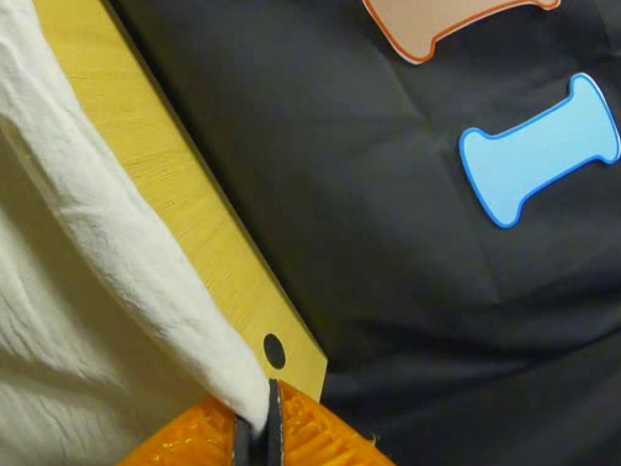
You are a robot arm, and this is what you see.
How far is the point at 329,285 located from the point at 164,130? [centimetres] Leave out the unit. 35.8
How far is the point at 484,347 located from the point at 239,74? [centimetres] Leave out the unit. 64.1
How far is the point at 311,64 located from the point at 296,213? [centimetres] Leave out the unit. 23.9
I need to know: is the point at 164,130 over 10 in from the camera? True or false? true
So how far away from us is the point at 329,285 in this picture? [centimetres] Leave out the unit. 59.9
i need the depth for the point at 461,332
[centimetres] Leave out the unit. 60.9
